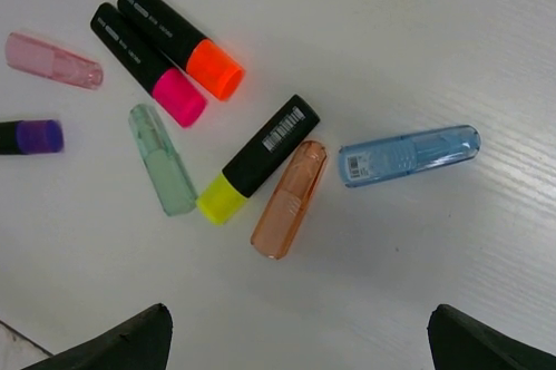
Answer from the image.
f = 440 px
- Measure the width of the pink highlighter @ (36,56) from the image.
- I'd put it at 2.4 cm.
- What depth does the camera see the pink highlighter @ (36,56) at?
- It's 33.1 cm away.
